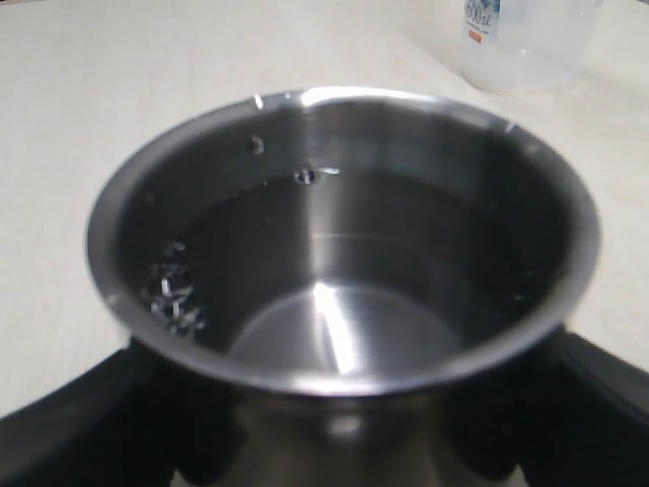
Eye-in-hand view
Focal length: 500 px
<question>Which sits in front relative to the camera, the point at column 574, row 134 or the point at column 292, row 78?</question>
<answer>The point at column 574, row 134.</answer>
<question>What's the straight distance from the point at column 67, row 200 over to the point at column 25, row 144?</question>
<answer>Roughly 68 mm.</answer>
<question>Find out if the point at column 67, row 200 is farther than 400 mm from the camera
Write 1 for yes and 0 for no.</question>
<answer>0</answer>
